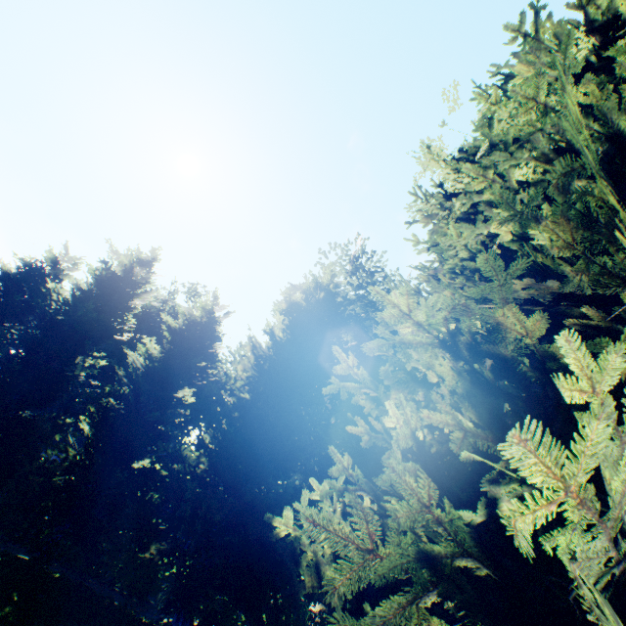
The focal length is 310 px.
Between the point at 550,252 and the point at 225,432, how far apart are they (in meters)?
11.4

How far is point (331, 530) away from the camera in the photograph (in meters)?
2.97

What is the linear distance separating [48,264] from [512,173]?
22.2m

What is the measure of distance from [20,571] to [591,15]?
22.3 metres

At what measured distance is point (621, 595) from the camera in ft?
7.63

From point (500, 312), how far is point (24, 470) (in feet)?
47.4

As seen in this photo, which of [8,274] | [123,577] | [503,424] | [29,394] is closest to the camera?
[503,424]

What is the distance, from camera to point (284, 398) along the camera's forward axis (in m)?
12.4

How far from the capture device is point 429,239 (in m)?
13.7

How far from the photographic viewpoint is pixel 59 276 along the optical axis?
57.6ft

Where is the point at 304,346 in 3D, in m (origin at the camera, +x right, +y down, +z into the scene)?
(-0.39, 1.60, 14.85)

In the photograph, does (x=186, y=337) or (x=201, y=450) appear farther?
(x=186, y=337)

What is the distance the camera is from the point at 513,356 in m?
4.35

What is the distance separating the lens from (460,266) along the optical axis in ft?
29.5

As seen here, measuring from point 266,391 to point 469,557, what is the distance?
11043mm

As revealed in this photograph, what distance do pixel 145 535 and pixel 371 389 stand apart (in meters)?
8.04

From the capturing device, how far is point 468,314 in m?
4.50

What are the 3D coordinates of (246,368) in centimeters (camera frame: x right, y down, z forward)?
(-265, 222, 1255)

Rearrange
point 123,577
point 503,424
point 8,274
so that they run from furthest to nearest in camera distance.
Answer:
point 8,274 → point 123,577 → point 503,424

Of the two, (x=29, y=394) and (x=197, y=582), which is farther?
(x=29, y=394)

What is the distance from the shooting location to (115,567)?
11.7 metres

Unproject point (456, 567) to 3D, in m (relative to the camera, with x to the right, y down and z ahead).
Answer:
(1.39, 2.46, 3.03)

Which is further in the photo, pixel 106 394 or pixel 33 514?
pixel 106 394
